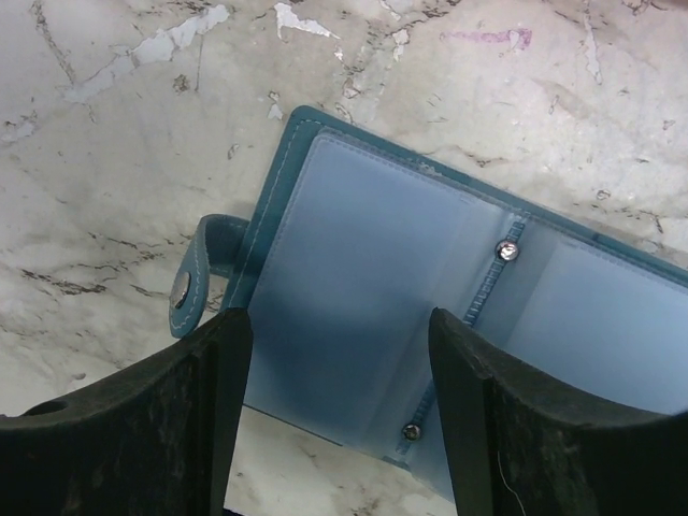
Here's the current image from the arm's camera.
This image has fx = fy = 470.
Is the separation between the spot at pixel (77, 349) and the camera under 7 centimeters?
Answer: No
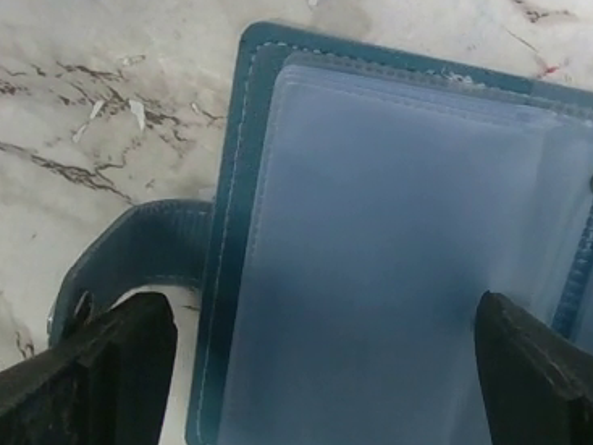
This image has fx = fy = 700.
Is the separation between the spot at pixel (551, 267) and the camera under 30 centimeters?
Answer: Yes
